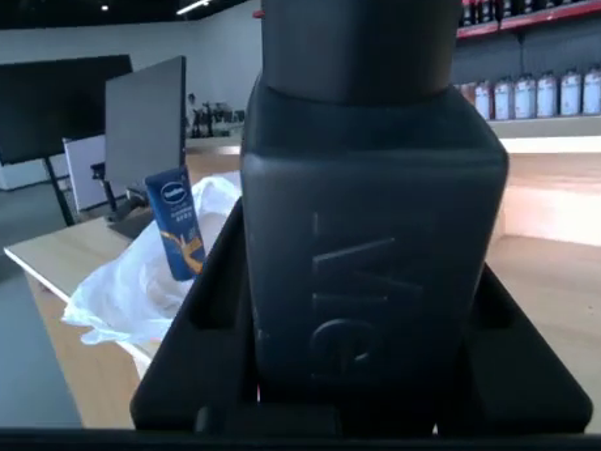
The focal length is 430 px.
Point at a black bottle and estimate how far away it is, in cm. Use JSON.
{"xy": [369, 139], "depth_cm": 5.6}
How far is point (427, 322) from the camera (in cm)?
6.7
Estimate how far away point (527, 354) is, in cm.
7.4
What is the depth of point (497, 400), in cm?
6.6
